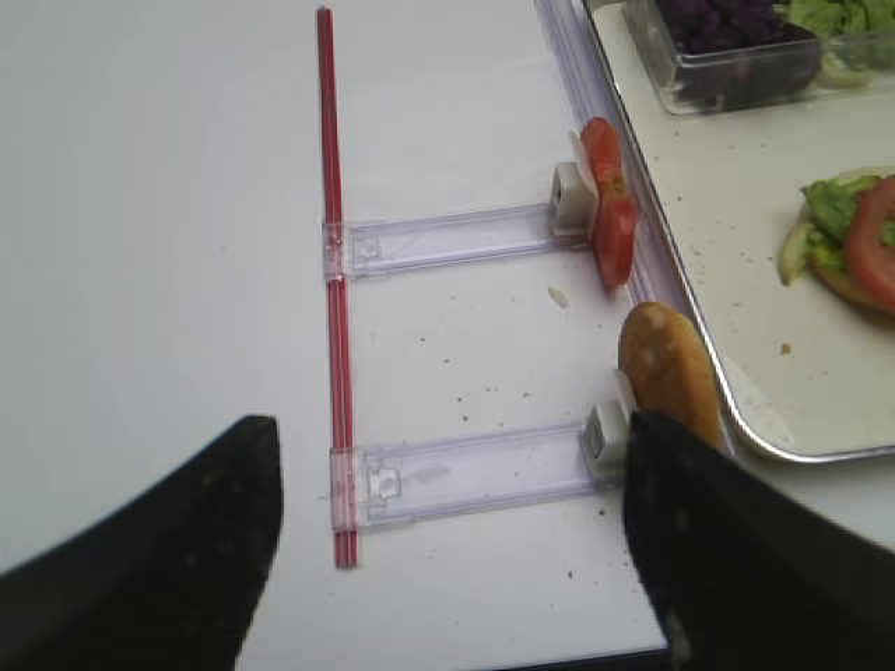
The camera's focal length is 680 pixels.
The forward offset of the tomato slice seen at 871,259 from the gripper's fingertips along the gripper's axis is 226 millimetres.
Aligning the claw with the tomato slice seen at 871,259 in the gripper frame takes 213 millimetres to the right and 36 millimetres down.
